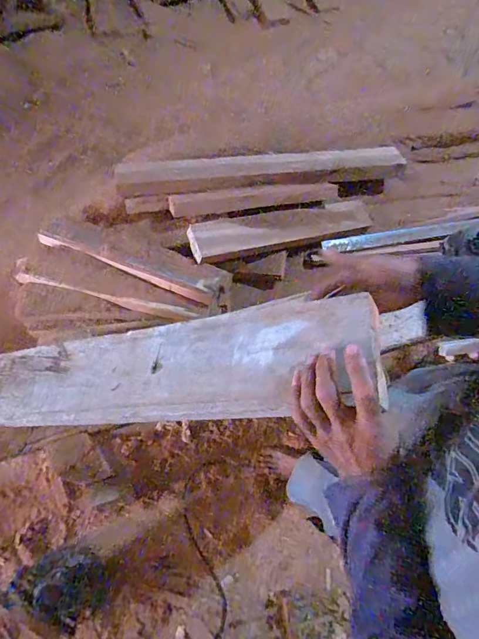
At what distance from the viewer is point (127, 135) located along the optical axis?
1.67 m

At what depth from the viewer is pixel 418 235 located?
1464mm

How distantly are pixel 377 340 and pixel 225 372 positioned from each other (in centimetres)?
16.7

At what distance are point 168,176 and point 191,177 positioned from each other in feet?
0.25

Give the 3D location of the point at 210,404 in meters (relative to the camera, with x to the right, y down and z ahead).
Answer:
(-0.032, 0.094, 0.446)

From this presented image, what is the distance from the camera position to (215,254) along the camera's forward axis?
48.38 inches

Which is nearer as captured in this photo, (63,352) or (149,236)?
(63,352)

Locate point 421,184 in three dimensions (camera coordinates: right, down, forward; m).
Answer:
(0.699, -0.521, 1.550)

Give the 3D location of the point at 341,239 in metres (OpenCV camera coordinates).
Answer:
(0.358, -0.278, 1.409)

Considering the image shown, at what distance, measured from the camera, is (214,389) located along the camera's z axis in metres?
0.45

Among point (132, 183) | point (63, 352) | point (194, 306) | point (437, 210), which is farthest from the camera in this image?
point (437, 210)

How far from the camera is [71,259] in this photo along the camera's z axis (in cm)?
132.3

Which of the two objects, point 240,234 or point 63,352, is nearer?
point 63,352

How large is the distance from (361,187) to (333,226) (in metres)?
0.19

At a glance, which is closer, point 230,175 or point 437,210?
point 230,175

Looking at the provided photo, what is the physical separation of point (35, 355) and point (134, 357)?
0.655 ft

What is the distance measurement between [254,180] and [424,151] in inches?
27.29

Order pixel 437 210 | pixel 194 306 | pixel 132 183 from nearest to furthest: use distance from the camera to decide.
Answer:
pixel 194 306 < pixel 132 183 < pixel 437 210

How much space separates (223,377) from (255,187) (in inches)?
42.16

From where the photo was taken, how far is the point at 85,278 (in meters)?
1.29

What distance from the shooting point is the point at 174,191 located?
1399 mm

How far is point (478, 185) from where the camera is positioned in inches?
61.87

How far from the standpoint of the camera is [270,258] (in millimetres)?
1338
